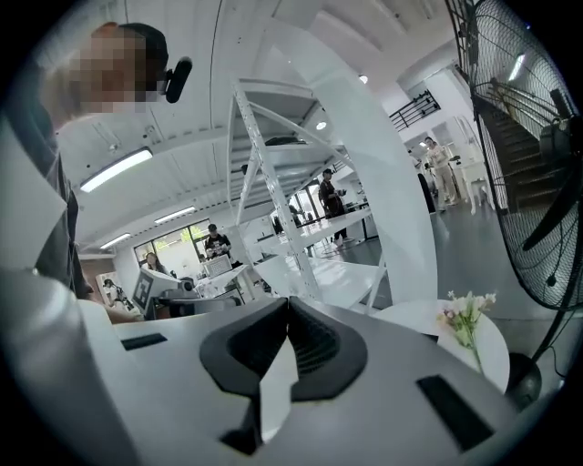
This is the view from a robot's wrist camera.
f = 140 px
Depth estimate for the point at (260,266), please. Answer in metres. Round it. Answer in a sentence.
=> I'd say 2.3 m.
How much distance lies between the point at (278,273) and the point at (260,266), point to point? Answer in metres. Round it. Tell me briefly.
=> Looks like 0.8 m.
Which of the point at (405,171) and the point at (300,179) is at the greater distance from the camera? Answer in a sentence.
=> The point at (300,179), it's more distant.
am i right that the point at (193,306) is further from camera than the point at (262,284)
(yes/no)
=> No
Check: the point at (278,273) nearer than 2.1 m to camera? (yes/no)
=> Yes
Estimate the real-world distance between the point at (262,284) and the point at (216,281). Answer in metres. Round it. Tell me briefly.
=> Around 0.8 m, point to point.
How much distance separates the camera from the point at (216,281)? Answer in metres. Round it. Answer in a sentence.
=> The camera is 1.8 m from the point at (216,281).
